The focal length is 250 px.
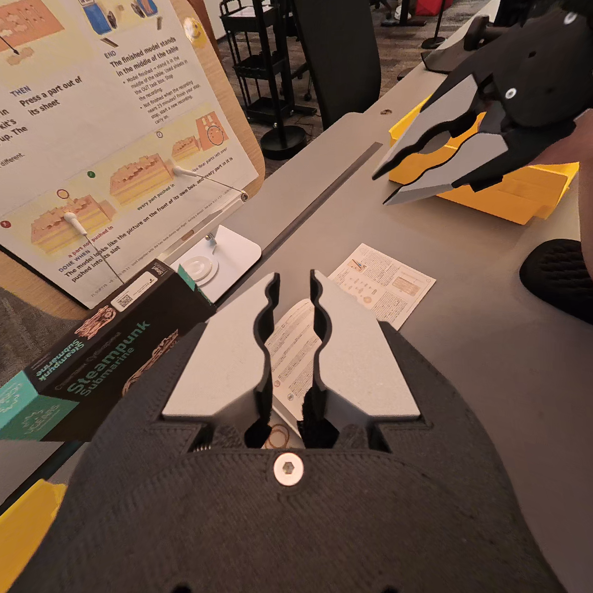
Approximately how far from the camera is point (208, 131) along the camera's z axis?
1.053 feet

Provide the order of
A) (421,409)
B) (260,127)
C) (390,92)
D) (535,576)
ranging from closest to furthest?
(535,576), (421,409), (390,92), (260,127)

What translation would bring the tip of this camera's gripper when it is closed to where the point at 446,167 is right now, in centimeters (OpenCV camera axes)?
(13.0, -9.7, 6.1)

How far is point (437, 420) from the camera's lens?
6.2 cm

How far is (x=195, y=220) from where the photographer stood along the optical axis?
1.097 feet

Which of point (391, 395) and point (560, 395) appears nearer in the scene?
point (391, 395)

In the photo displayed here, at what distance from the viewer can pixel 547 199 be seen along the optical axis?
0.380m

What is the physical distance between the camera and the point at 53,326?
1408 mm

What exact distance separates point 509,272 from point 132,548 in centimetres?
51.0

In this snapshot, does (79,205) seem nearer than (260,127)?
Yes

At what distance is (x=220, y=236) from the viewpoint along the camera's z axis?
1.721 feet

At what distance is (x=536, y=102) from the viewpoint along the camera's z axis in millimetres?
173

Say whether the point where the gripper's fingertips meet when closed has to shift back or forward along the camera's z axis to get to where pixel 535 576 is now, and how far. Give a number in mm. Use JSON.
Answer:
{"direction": "back", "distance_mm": 112}

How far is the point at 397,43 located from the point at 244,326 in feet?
14.084

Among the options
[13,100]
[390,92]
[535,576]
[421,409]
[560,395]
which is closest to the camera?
[535,576]

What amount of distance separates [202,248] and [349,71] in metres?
0.850

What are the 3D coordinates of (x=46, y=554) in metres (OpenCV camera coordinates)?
(-0.044, 0.045, 0.043)

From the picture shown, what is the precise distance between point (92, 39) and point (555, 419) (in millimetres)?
622

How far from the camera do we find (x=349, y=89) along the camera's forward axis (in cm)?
88.1

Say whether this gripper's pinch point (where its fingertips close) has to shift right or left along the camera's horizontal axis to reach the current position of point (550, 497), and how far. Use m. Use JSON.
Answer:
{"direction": "right", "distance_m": 0.258}

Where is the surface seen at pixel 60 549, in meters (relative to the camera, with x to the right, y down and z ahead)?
(-0.041, 0.044, 0.043)

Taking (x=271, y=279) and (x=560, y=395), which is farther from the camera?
(x=560, y=395)

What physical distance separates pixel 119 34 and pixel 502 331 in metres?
0.561

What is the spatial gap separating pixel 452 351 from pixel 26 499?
48.5 centimetres

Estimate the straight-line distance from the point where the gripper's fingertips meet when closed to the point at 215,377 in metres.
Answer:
0.091

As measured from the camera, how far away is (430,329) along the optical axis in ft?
1.187

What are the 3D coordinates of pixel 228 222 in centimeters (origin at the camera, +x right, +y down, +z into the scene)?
(-15.1, -16.4, 55.2)
